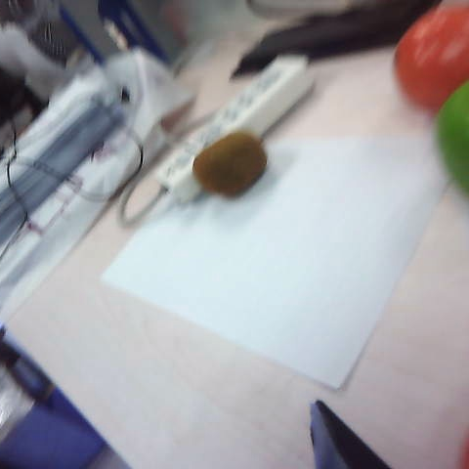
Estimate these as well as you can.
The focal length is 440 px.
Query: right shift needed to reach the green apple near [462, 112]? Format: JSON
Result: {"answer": true}
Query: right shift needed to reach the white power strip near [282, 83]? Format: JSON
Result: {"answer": true}
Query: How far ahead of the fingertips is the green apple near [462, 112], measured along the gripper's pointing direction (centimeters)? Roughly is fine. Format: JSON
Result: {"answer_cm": 18}
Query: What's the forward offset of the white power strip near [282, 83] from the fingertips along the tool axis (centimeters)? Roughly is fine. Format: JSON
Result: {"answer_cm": 41}
